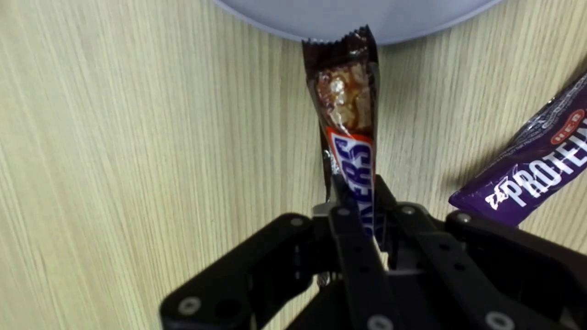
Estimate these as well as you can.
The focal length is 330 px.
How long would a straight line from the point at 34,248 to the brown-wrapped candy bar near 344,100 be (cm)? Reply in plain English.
Going straight from the point at 34,248 to the brown-wrapped candy bar near 344,100 covers 31.9cm.
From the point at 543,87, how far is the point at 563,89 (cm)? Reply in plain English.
The segment joining the point at 543,87 and the point at 563,89 has a length of 1.1cm.
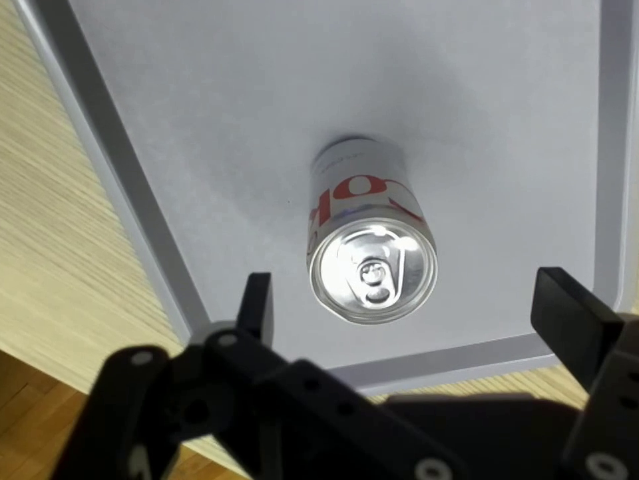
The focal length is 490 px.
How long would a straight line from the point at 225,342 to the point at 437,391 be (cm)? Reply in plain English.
Going straight from the point at 225,342 to the point at 437,391 covers 30.5cm.
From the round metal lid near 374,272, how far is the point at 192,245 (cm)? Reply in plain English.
The segment joining the round metal lid near 374,272 and the point at 192,245 has a length of 15.7cm.
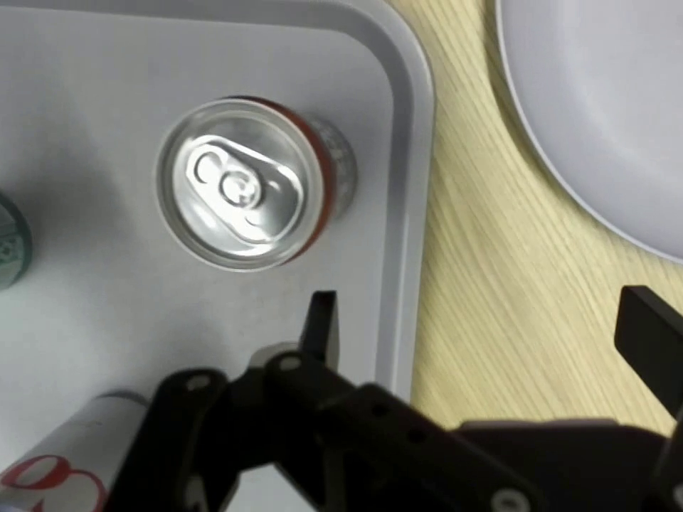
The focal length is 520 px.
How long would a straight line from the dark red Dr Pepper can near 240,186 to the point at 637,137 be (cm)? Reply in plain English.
Going straight from the dark red Dr Pepper can near 240,186 to the point at 637,137 covers 19.6cm.
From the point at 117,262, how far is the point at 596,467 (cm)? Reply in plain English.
The segment joining the point at 117,262 and the point at 596,467 has a length of 26.4cm.
